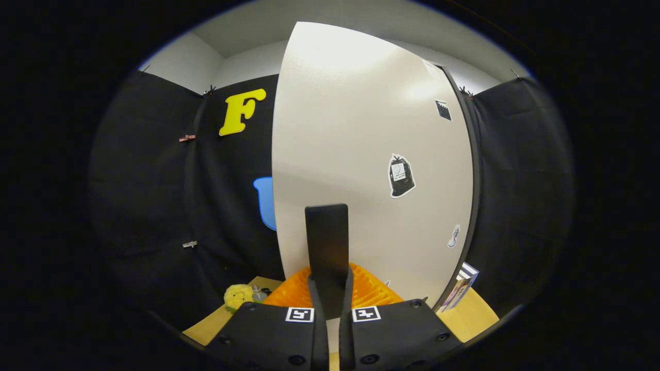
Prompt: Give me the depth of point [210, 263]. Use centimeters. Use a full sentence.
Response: In camera coordinates, point [210, 263] has a depth of 68.3 cm.

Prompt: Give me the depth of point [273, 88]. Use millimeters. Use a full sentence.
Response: Looking through the camera, point [273, 88] is about 743 mm away.

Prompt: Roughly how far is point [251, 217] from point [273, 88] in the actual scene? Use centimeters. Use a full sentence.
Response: Between point [251, 217] and point [273, 88], the distance is 81.1 cm.

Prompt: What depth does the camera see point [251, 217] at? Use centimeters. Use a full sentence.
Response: The camera sees point [251, 217] at a depth of 71.7 cm.

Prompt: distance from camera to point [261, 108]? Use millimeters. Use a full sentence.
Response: The distance between the lens and point [261, 108] is 739 mm.

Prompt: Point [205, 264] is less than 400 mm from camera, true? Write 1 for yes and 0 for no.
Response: 0

